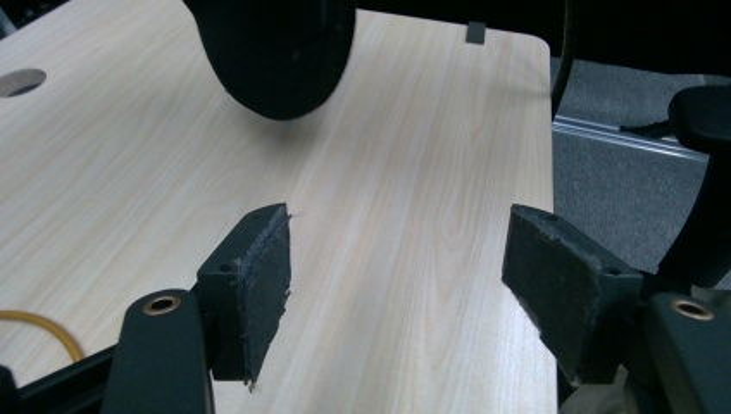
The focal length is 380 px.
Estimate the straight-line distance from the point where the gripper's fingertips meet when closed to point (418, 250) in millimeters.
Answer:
152

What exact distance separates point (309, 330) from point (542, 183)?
213mm

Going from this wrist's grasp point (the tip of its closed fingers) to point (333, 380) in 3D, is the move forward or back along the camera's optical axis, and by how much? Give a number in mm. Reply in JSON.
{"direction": "forward", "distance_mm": 96}

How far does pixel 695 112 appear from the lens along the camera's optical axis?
0.35 m

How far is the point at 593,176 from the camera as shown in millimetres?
1231

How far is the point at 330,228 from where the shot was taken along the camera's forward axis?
0.891 ft

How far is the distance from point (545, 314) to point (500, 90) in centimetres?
33.6

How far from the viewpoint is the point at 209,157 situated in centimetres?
31.3

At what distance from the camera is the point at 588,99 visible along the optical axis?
1484mm

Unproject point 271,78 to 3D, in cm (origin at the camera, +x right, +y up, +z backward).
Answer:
(-6.7, 9.1, -26.4)

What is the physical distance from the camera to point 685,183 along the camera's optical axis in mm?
1220

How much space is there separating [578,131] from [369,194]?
134.6 centimetres

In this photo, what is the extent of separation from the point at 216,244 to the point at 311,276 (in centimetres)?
7.3

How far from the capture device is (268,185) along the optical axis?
29.5 centimetres

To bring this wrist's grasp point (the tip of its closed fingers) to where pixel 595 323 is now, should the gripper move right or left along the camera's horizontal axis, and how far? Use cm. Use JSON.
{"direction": "right", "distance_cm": 3.5}

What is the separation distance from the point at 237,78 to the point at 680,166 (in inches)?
60.26

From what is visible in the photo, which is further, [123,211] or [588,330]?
[123,211]

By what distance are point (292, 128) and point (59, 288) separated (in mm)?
206

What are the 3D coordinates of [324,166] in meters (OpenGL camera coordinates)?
(-0.034, 0.034, -0.309)

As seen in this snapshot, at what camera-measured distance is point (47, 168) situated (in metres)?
0.30

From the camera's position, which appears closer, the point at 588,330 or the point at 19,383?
the point at 588,330

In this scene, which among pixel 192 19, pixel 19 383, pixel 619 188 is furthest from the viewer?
pixel 619 188

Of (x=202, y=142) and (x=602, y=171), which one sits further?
(x=602, y=171)

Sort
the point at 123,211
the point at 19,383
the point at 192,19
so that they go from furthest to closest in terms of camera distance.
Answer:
the point at 192,19 → the point at 123,211 → the point at 19,383

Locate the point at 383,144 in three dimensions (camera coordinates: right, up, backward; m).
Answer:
(0.016, 0.055, -0.327)

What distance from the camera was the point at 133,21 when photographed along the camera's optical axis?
1.503 feet

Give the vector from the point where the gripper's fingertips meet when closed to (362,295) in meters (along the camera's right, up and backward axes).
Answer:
(-0.011, -0.049, -0.127)
